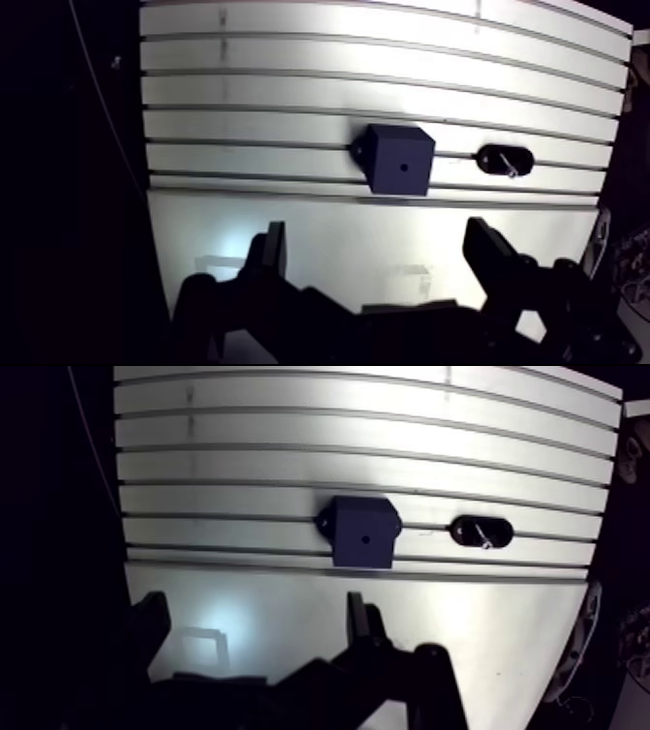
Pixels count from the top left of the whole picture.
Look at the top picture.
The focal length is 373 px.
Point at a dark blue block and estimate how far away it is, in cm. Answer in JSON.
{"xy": [399, 162], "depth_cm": 45.0}
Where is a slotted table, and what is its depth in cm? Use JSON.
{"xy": [289, 86], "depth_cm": 48.1}
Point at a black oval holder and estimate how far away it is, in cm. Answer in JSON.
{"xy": [504, 162], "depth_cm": 50.0}
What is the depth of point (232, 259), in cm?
57.5
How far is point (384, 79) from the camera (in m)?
0.48
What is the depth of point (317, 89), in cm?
48.2
